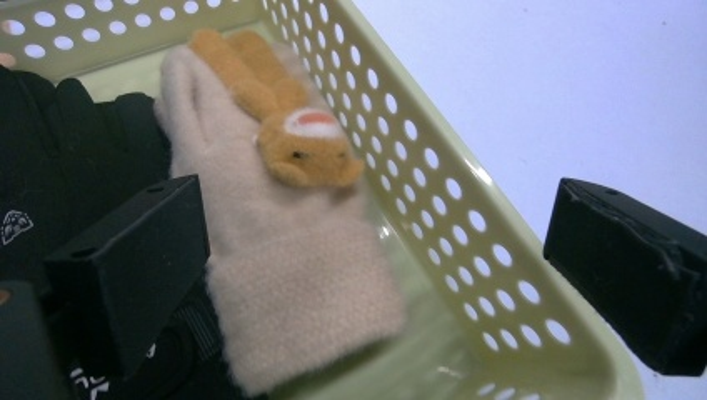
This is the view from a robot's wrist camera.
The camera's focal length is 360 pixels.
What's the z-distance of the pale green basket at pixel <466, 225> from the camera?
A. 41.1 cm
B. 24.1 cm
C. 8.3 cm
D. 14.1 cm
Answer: D
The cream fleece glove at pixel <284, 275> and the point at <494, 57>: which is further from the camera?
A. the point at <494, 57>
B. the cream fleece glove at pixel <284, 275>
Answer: A
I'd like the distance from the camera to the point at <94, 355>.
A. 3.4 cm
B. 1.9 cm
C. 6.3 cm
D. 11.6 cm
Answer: C
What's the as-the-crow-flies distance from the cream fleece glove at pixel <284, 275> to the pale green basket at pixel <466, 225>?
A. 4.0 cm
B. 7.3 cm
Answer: B
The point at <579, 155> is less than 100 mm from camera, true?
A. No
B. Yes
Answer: A
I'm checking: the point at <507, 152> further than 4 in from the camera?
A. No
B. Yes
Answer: B
